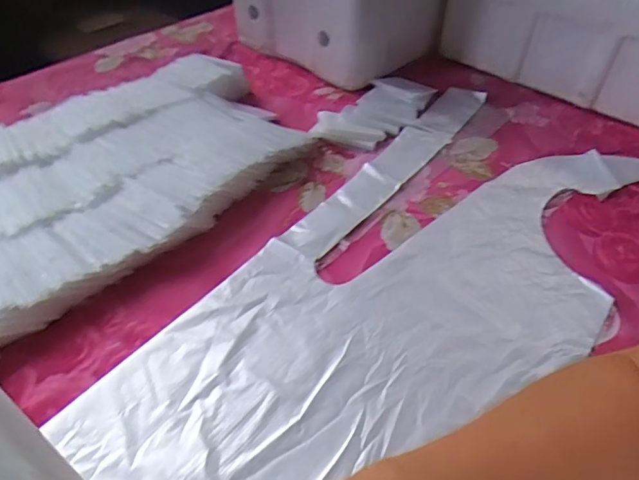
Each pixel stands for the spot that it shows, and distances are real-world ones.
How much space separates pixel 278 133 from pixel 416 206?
0.193 m

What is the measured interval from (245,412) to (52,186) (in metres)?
0.313

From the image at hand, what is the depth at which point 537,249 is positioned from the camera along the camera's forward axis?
0.491 metres

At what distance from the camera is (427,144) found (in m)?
0.619

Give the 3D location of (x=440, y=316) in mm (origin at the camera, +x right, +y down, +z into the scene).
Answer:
(113, 71, 431)

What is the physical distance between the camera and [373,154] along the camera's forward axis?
607 mm

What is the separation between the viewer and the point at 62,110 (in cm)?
56.5

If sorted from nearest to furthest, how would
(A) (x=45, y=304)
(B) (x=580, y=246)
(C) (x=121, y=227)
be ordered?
(A) (x=45, y=304), (C) (x=121, y=227), (B) (x=580, y=246)

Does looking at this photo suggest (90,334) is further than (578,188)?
No

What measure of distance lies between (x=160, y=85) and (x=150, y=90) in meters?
0.017

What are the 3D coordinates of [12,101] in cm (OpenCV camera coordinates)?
(-43.7, -19.6, 65.8)

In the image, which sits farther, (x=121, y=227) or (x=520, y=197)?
(x=520, y=197)

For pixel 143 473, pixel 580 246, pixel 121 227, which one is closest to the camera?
pixel 143 473

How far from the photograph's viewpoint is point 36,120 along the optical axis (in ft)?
1.800

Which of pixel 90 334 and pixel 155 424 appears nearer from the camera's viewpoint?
pixel 155 424

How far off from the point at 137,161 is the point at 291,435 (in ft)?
1.116

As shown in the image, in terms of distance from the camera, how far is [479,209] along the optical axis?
1.737ft

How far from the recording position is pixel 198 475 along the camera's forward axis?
0.327m

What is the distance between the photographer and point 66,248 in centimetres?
42.9

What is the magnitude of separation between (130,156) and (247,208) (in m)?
0.143

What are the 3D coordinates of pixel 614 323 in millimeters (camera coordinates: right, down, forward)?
(272, 77, 427)

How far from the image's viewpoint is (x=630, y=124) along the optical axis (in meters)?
0.666

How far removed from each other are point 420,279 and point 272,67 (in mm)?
467
